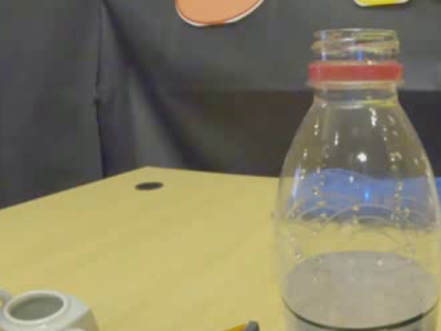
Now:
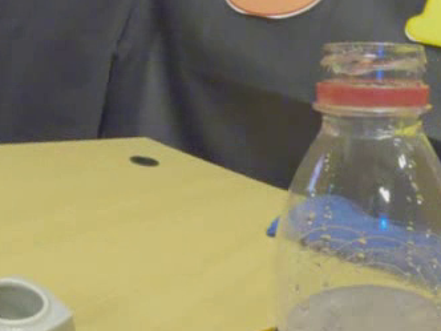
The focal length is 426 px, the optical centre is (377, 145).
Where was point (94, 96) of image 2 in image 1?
[90, 141]
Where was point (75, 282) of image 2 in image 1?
[102, 296]
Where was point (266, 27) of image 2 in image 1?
[226, 32]
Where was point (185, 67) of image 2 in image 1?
[164, 89]
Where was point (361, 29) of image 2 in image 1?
[317, 10]
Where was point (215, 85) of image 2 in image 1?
[196, 98]
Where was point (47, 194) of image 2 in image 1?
[65, 230]
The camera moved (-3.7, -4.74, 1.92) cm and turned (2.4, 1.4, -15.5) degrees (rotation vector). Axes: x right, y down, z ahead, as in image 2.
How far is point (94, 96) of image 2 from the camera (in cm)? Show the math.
Same point in image 1: (90, 141)
Lens distortion: too large to triangulate
Depth: about 106.0 cm
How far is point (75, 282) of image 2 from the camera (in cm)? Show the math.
Same point in image 1: (102, 296)
Lens distortion: too large to triangulate
Depth: about 31.2 cm
